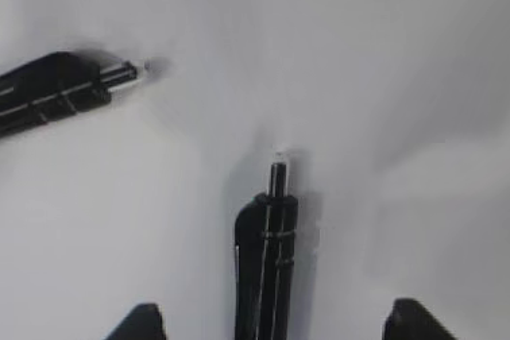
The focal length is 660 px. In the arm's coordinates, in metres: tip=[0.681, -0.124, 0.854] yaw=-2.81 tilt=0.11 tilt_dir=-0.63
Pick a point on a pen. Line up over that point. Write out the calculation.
Pen: pixel (265, 228)
Where the gripper would land: (276, 222)
Offset right in the picture ≈ -0.003 m
Offset up in the picture ≈ -0.001 m
Picture right, in the arm's axes = (cos(yaw), sin(yaw)) = (cos(-2.81), sin(-2.81)) = (-0.946, -0.326)
Picture up, in the arm's axes = (-sin(yaw), cos(yaw)) = (0.326, -0.946)
Move = offset right × picture right + offset up × picture up = -0.003 × (-0.946, -0.326) + (-0.001) × (0.326, -0.946) = (0.003, 0.002) m
Target = tip + move = (0.681, -0.124) + (0.003, 0.002) = (0.684, -0.122) m
Length of the move = √(0.003² + 0.002²) = 0.004 m
Already lined up (within 0.02 m)? 0.004 < 0.02, so yes
